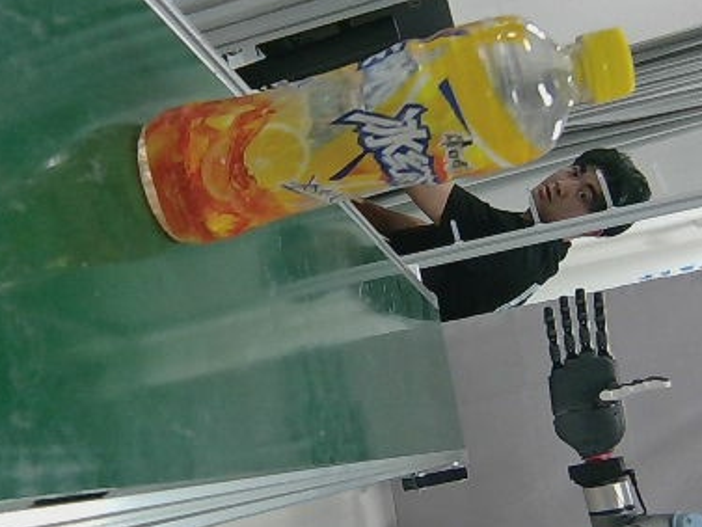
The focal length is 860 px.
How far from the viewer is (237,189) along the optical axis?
0.382 metres

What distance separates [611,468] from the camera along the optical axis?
135.0cm

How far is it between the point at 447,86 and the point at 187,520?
0.208 metres

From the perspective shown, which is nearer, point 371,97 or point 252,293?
point 371,97

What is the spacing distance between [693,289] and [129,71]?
1.564m

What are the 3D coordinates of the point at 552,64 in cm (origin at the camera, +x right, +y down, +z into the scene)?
(7.9, -7.9, 34.5)

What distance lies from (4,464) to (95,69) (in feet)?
0.608

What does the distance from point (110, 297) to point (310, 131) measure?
10.9 cm

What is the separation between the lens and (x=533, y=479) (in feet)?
5.608

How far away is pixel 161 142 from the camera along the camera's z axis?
1.260ft

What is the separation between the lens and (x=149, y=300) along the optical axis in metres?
0.365

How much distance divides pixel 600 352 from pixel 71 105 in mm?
1234

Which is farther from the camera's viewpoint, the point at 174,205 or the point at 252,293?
the point at 252,293

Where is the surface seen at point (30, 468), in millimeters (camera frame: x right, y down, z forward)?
(-97, 62, 256)

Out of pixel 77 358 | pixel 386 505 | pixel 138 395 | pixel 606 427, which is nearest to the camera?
pixel 77 358

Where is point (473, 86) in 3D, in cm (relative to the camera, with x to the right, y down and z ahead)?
(4.8, -6.9, 34.0)

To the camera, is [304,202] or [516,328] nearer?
[304,202]

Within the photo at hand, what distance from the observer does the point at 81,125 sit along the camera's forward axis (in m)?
0.338

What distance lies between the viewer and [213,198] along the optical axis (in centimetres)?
38.4

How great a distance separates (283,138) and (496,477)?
1.475 metres

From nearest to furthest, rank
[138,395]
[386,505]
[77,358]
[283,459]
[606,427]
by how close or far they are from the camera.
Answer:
[77,358] < [138,395] < [283,459] < [606,427] < [386,505]

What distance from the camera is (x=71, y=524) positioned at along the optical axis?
274mm

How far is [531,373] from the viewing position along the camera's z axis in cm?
175.7
